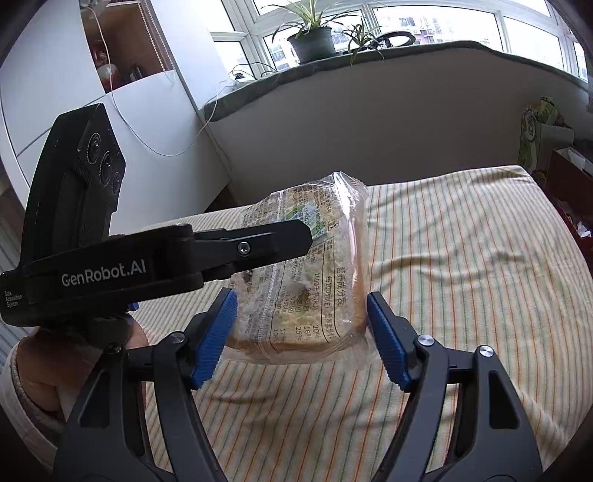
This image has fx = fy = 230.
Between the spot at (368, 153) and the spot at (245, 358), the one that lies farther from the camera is the spot at (368, 153).
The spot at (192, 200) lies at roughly 69.1 cm from the camera.
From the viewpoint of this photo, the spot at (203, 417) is 13.1 cm away.
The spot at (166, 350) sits 6.6 cm from the camera.
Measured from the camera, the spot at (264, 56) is 106.6 cm away.
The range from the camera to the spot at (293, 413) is 12.2 cm.
